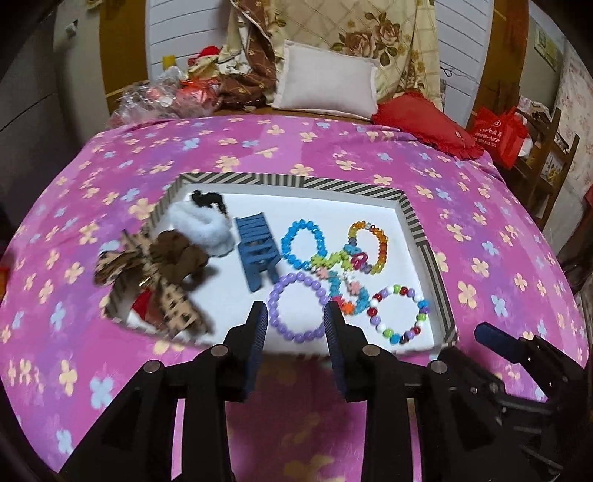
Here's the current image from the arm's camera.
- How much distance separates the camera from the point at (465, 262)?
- 27.2 centimeters
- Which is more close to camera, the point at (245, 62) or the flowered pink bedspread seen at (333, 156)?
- the flowered pink bedspread seen at (333, 156)
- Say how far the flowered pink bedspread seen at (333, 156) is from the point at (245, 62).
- 66.0 centimeters
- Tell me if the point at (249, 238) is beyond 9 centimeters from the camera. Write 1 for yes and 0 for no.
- 1
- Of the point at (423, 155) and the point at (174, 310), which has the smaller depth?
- the point at (174, 310)
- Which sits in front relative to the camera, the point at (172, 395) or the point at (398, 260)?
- the point at (172, 395)
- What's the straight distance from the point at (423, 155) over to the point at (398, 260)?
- 42.1 centimeters
